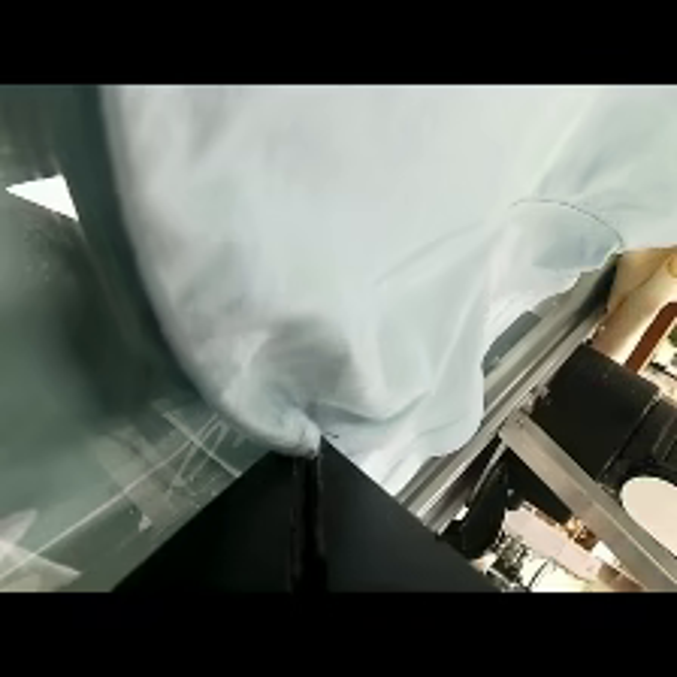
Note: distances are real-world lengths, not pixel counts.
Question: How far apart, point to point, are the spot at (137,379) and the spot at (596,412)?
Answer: About 0.487 m

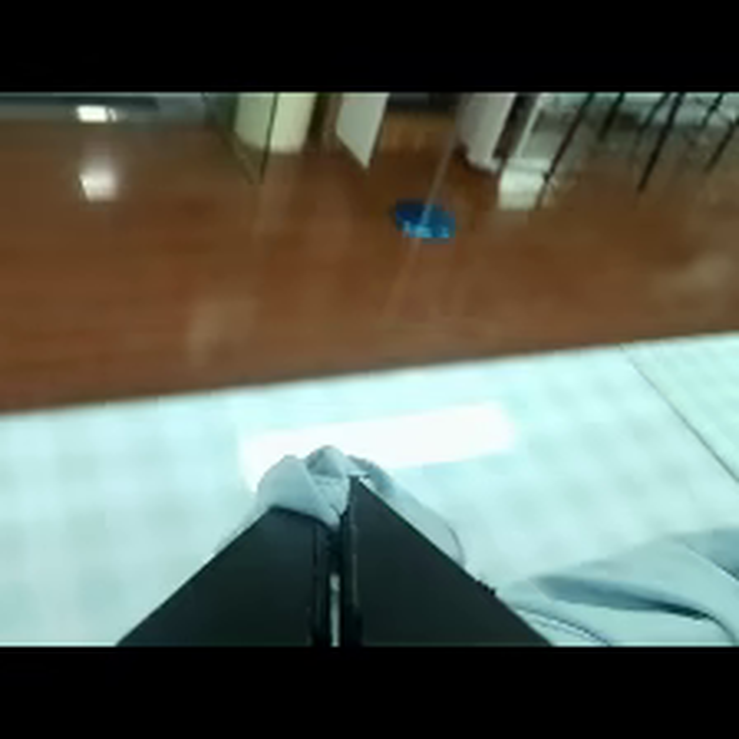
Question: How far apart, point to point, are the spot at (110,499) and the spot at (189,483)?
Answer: About 0.078 m

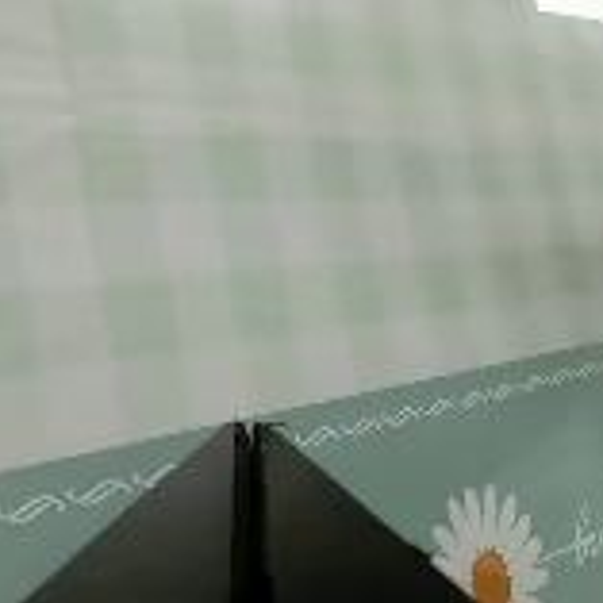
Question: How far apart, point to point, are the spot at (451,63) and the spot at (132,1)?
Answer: About 0.257 m

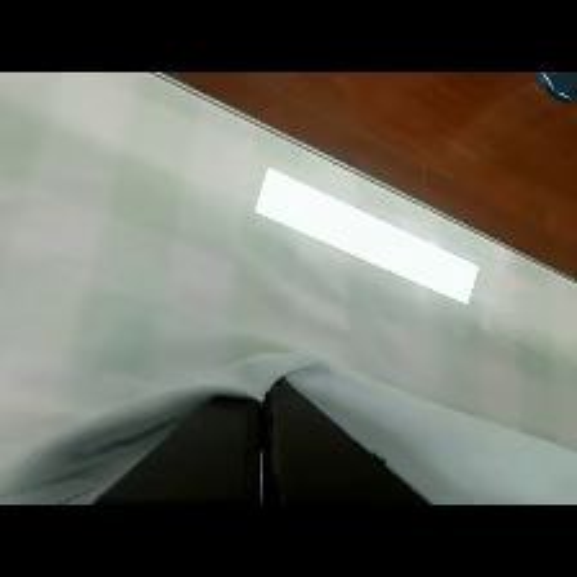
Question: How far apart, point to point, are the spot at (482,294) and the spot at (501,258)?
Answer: About 0.041 m

